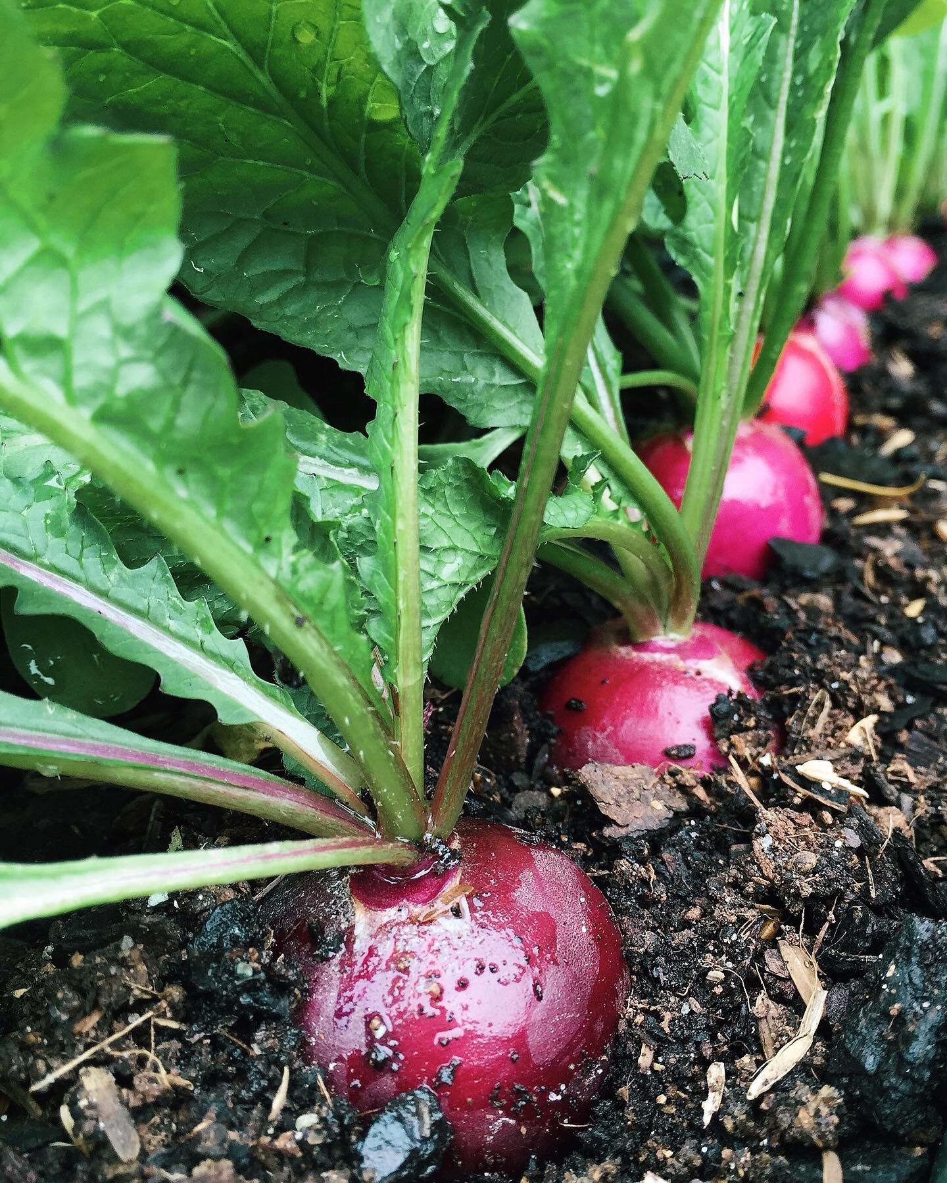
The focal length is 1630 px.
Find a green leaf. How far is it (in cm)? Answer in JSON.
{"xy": [402, 384], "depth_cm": 17.5}
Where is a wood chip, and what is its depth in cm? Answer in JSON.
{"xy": [89, 1053], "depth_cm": 17.1}
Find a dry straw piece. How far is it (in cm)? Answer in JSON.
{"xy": [790, 1048], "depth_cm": 18.3}
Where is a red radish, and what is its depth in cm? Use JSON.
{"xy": [469, 992], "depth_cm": 17.4}
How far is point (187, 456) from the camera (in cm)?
15.7
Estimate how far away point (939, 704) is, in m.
0.237
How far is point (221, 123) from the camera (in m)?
0.193
